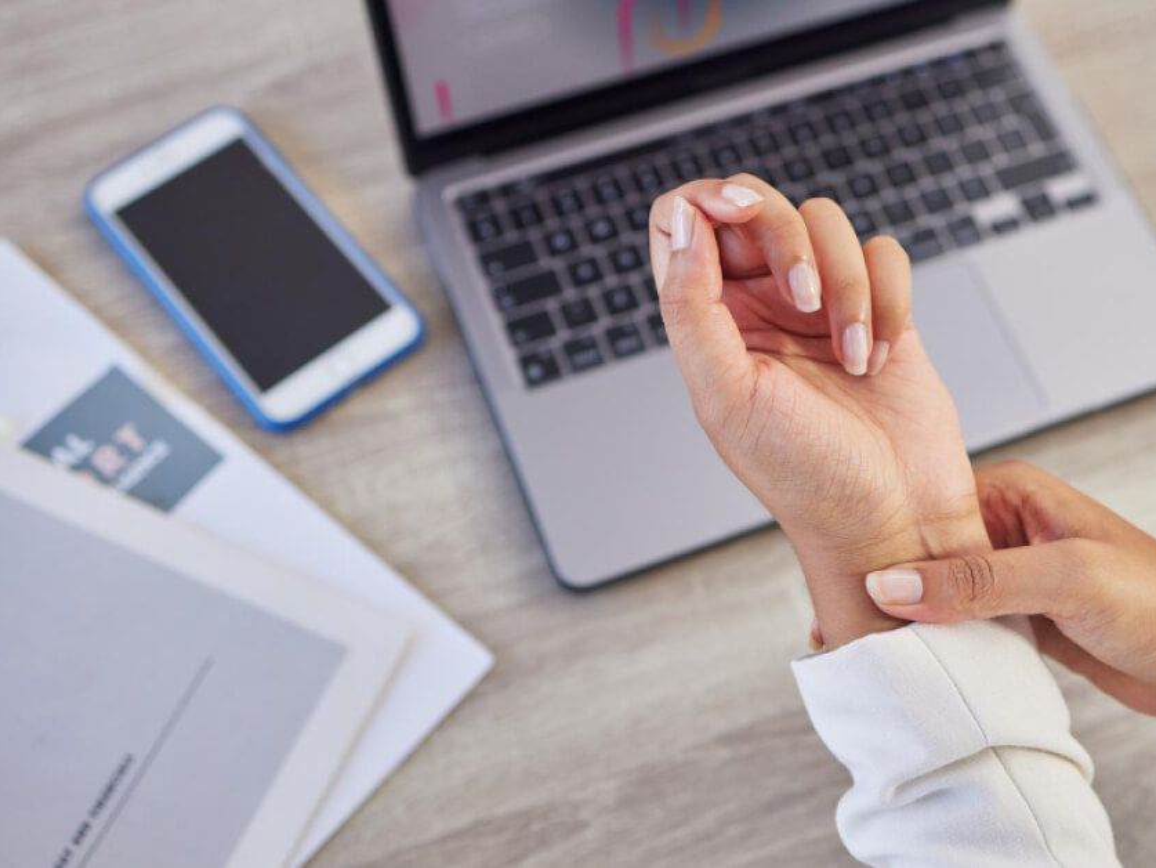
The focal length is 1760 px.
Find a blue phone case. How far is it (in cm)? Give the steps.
Pixel: (316, 216)
Edge pixels: (118, 163), (383, 369)
Size in the image = √((383 − 118)² + (369 − 163)²) = 336 px
Physical size ≈ 14.0 cm
Distance from the camera = focal length × physical size / size in the image = 1760 × 14.0 / 336 = 73.3 cm
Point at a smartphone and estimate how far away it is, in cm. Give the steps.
Pixel: (252, 266)
Edge pixels: (140, 154), (362, 382)
Size in the image = √((362 − 140)² + (382 − 154)²) = 318 px
Physical size ≈ 13.1 cm
Distance from the camera = focal length × physical size / size in the image = 1760 × 13.1 / 318 = 72.5 cm
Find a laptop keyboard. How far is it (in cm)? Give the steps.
Pixel: (808, 148)
Edge pixels: (484, 272), (1047, 118)
Size in the image = √((1047 − 484)² + (272 − 118)²) = 584 px
Physical size ≈ 25.5 cm
Distance from the camera = focal length × physical size / size in the image = 1760 × 25.5 / 584 = 76.8 cm
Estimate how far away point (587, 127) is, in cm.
76.5
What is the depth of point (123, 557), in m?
0.669
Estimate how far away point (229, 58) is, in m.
0.773
